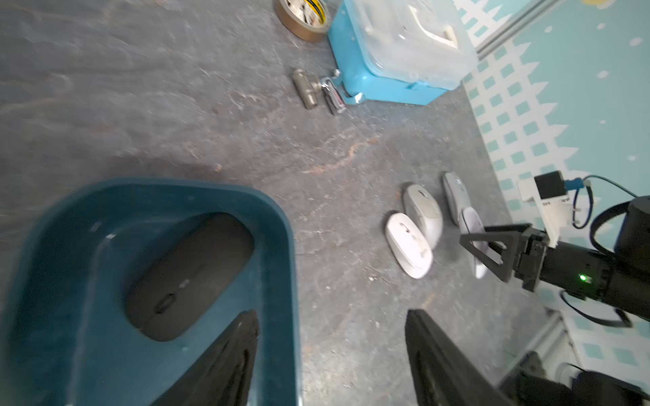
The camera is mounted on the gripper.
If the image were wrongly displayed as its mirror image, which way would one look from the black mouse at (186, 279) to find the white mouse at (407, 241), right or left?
left
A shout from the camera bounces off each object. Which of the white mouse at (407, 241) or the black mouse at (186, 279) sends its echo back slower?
the white mouse
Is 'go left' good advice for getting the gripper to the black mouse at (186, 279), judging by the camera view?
yes
